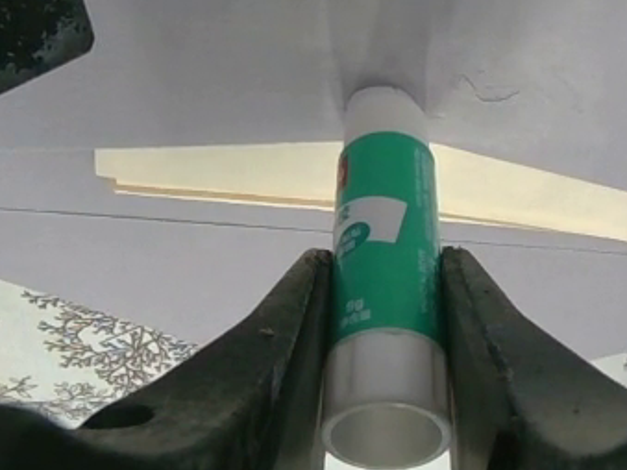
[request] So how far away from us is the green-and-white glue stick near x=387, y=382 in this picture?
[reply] 11.4 cm
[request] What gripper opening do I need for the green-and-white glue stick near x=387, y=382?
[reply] 1.7 cm
